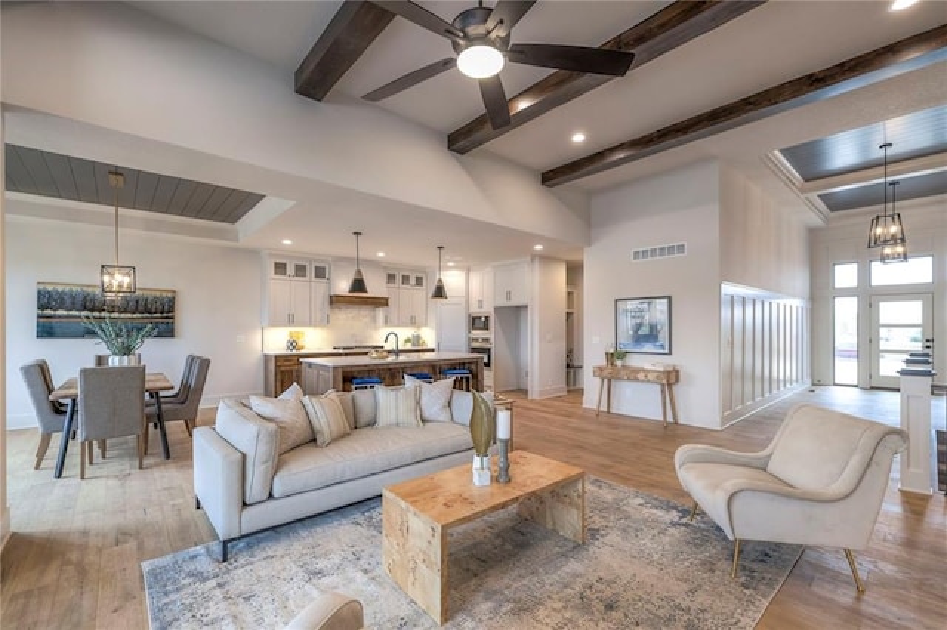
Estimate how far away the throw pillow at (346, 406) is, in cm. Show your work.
Edge pixels: (327, 391), (353, 429)
Real size ≈ 41.7 cm
Size in pixels = √((353 - 327)² + (429 - 391)²) = 46 px
Focal length ≈ 410 px
Distance from the camera = focal length · real size / size in pixels = 410 · 41.7 / 46 = 371.7 cm
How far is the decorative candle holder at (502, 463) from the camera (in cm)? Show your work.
Edge pixels: (503, 438), (503, 483)
Real size ≈ 26.9 cm
Size in pixels = 483 - 438 = 45 px
Distance from the camera = focal length · real size / size in pixels = 410 · 26.9 / 45 = 245.1 cm
